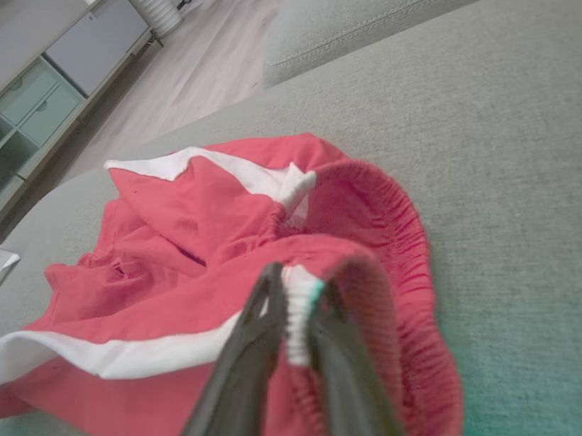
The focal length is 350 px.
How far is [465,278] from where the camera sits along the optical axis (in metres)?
0.13

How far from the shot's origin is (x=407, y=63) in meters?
0.24

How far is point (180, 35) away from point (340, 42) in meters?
2.78

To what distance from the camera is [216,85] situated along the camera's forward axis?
1.62 m

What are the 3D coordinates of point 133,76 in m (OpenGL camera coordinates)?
(-1.191, 1.067, -2.711)

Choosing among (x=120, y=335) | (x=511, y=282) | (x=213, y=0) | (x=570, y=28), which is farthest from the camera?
(x=213, y=0)

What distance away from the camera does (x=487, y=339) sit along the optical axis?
0.370 feet

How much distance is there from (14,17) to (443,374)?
10.030 ft

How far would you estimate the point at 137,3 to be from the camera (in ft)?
8.77

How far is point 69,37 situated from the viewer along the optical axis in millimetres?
2138

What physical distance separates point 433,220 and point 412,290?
0.04 meters

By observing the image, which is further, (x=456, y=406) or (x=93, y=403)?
(x=93, y=403)

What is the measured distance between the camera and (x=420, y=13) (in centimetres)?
40.9

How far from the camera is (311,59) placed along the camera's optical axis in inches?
18.69

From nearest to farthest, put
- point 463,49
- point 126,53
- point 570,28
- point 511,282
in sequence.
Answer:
point 511,282 < point 570,28 < point 463,49 < point 126,53

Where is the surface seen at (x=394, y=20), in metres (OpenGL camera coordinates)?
(0.122, 0.231, -0.423)

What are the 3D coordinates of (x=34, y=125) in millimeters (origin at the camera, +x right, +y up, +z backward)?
(-1398, 503, -1910)

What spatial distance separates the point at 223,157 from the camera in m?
0.23

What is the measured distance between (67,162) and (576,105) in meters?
2.50

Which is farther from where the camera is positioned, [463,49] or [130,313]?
[463,49]

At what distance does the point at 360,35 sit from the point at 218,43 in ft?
6.07

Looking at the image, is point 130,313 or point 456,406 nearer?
point 456,406

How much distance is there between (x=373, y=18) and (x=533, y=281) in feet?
1.35
